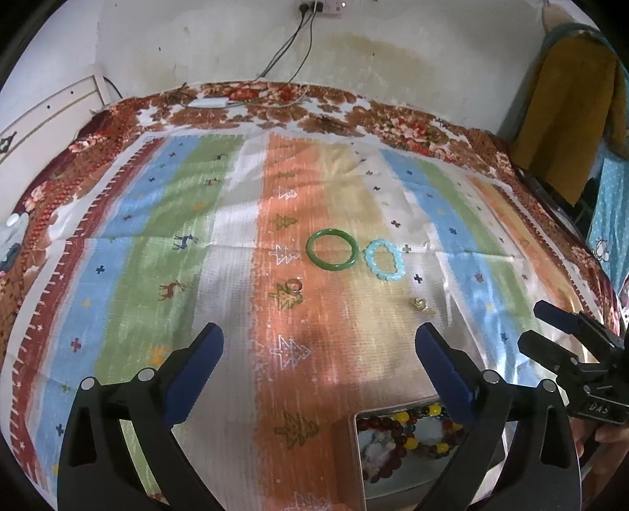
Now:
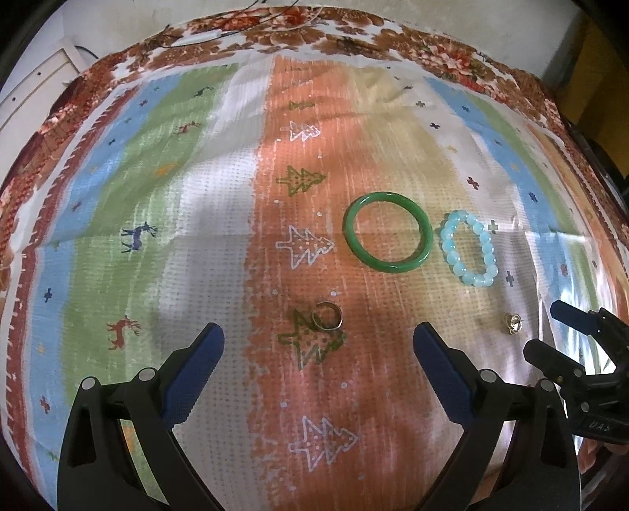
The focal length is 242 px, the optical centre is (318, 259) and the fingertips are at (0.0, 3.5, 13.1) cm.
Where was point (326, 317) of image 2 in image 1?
[294, 288]
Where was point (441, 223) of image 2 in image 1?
[367, 246]
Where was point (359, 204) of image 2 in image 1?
[316, 236]
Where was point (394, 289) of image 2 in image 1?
[333, 278]
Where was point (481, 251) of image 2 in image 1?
[393, 261]
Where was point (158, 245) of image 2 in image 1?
[198, 248]
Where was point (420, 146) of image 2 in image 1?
[361, 202]
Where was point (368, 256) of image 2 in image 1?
[320, 261]
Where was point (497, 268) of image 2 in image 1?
[405, 271]
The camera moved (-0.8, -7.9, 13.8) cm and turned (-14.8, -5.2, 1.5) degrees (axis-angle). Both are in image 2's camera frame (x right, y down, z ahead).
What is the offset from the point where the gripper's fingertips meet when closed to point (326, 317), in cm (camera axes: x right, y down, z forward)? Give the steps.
Same point in image 1: (294, 288)
Lens distortion: small
Corrected for the turn = (294, 288) rotated by (14.8, 5.2, -1.5) degrees = (316, 225)
Disparity in y = 225 - 317 = -92 px
Pixels from centre = 225 - 259 = -34 px
Depth = (focal length * move down - pixels from centre * move ahead) / disparity = (242 * (-7.9) - (-34) * 13.8) / (-92) = (-1911.8 - (-469.2)) / (-92) = -1442.6 / (-92) = 15.7 cm
Right of the camera = (x - centre x) * depth / focal length = (326 - 318) * 15.7 / 242 = 0.5 cm
Down from the camera = (y - centre y) * depth / focal length = (317 - 259) * 15.7 / 242 = 3.8 cm
From the fingertips = (right, down, depth) - fingertips = (0.5, 3.8, 15.7) - (0.0, 3.5, 13.1) = (0.5, 0.3, 2.6) cm
Between the fingers? no
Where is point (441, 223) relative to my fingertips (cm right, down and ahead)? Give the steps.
Same point in image 1: (367, 246)
Lens distortion: too large to triangulate
Depth by eye ≈ 19.6 cm
Right of the camera ≈ 11.0 cm
Down from the camera ≈ -3.2 cm
From the fingertips = (right, down, depth) - fingertips = (11.0, -3.2, 19.6) - (0.0, 3.5, 13.1) = (11.0, -6.7, 6.5) cm
Between the fingers? no
